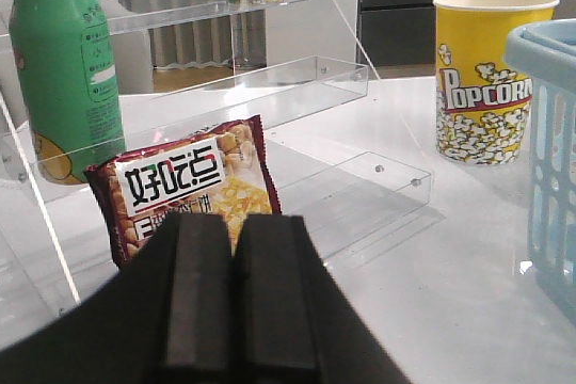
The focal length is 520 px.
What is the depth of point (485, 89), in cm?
54.7
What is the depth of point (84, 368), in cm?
6.2
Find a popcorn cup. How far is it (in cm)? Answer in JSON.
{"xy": [485, 75], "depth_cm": 54.2}
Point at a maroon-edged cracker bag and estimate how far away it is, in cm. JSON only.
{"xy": [187, 182], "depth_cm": 37.0}
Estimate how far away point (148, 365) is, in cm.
6.5
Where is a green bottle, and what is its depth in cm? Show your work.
Pixel: (64, 50)
Opposite edges: (13, 47), (108, 28)
Size in the image = sqrt((108 - 13)^2 + (47 - 28)^2) = 97 px
True size ≈ 6.4 cm
Depth = focal length * true size / size in the image = 520 * 6.4 / 97 = 34.3 cm
